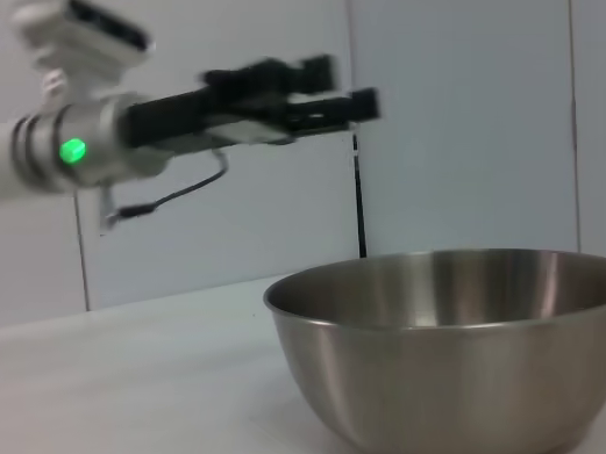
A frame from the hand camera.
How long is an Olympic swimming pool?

50 metres

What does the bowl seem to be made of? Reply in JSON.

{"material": "metal"}

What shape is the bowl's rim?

Round

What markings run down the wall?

Dark vertical seams

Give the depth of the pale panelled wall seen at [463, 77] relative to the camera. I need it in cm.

roughly 82.3 centimetres

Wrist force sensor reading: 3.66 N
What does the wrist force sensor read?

3.66 N

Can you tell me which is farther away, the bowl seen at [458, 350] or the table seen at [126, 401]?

the table

